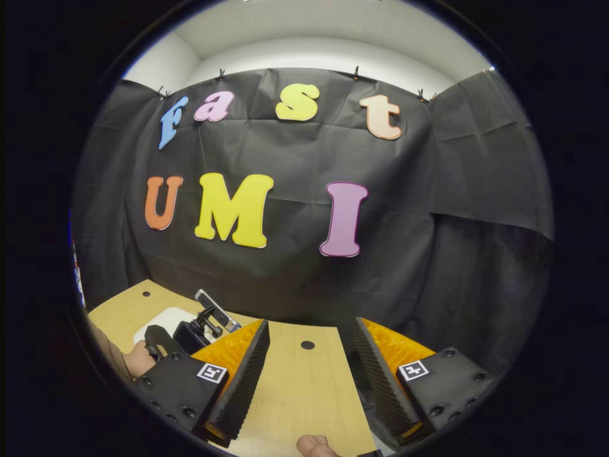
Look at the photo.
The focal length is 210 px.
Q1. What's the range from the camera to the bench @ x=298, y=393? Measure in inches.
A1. Roughly 16.5 in.

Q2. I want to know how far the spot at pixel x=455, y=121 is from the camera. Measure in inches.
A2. Looks like 26.9 in.

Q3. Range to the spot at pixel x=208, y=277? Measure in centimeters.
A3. 84.1 cm or so.

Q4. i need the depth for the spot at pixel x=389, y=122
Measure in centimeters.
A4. Close to 81.1 cm.

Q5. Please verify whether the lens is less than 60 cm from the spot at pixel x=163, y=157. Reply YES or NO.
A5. NO.

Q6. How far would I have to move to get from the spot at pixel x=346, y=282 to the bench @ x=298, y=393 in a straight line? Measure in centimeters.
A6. Looks like 52.9 cm.

